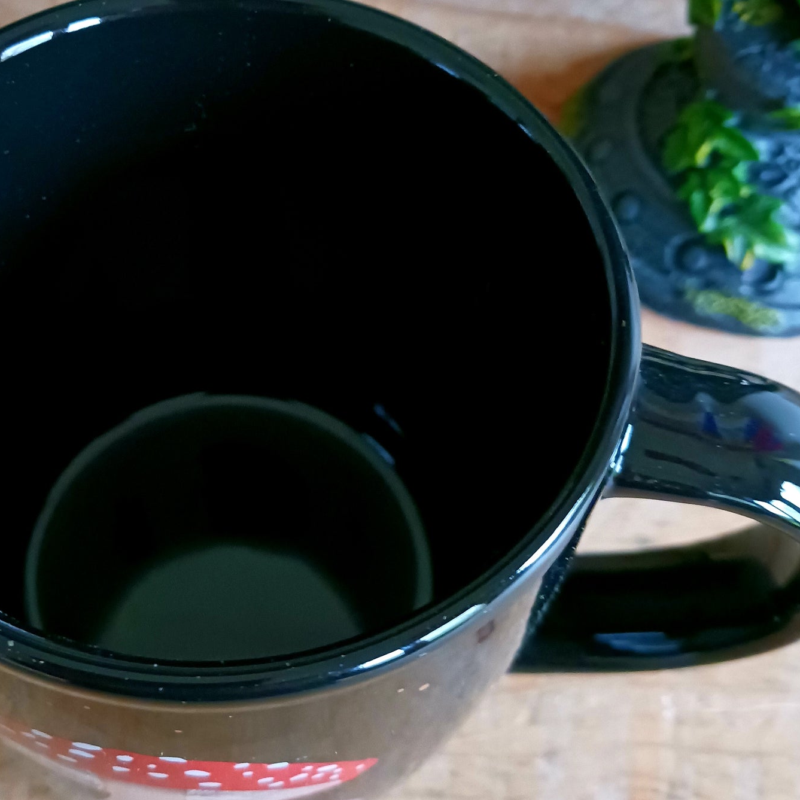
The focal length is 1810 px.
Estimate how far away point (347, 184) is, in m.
0.246
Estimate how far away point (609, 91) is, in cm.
29.9
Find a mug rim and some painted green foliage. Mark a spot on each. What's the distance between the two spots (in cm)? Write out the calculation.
Mug rim: pixel (145, 669), depth ≈ 17.7 cm
Painted green foliage: pixel (724, 185), depth ≈ 28.2 cm
Difference across the image ≈ 10.1 cm
Depth difference = 28.2 − 17.7 = 10.5 cm
Distance = √(difference across the image² + depth difference²) = √(10.1² + 10.5²) = 14.6 cm
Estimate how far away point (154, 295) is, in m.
0.265
